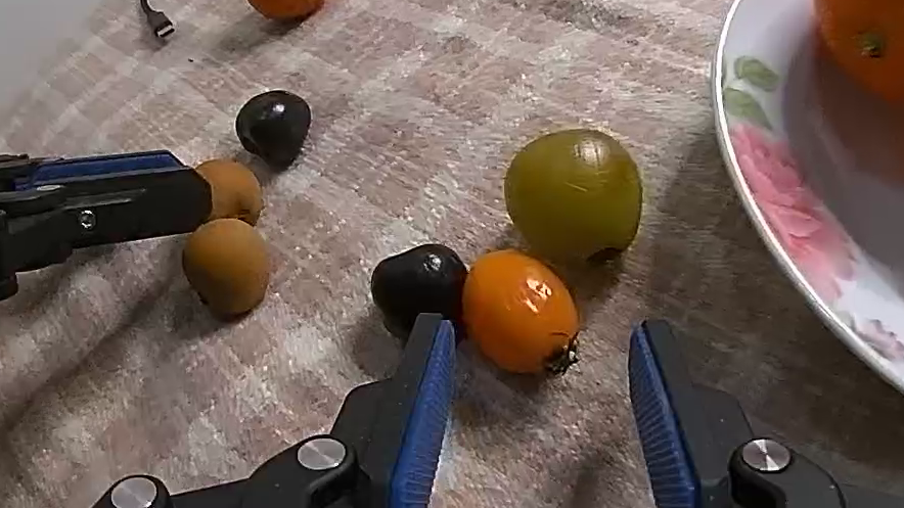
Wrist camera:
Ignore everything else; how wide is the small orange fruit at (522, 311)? About 2.8 cm across.
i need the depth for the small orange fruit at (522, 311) The small orange fruit at (522, 311) sits about 13.1 cm away.
